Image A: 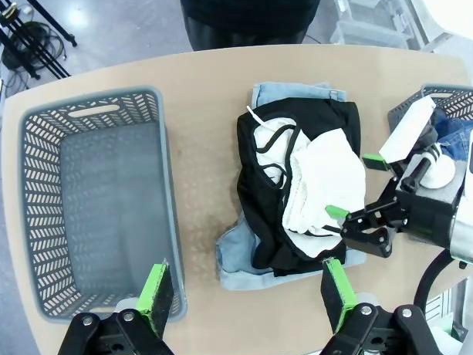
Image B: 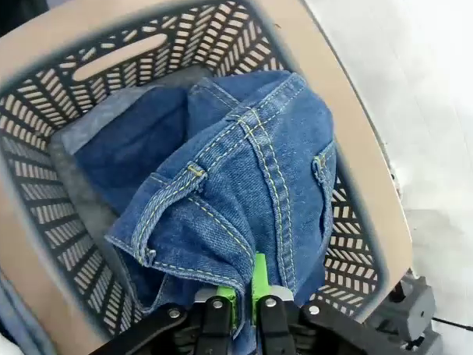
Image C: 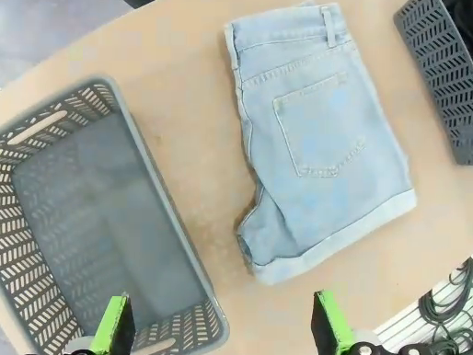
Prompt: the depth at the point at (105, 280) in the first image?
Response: 41.7 cm

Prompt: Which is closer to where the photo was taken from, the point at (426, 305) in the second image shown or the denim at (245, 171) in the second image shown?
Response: the denim at (245, 171) in the second image shown

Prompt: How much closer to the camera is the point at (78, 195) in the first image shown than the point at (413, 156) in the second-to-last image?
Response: 93.3 cm

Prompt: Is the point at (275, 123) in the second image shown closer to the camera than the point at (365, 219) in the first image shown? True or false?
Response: true

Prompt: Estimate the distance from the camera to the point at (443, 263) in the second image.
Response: 138.9 cm

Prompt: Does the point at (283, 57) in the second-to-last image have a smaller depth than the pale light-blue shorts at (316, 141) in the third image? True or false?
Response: true

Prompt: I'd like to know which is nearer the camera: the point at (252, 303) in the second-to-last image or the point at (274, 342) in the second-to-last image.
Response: the point at (274, 342) in the second-to-last image

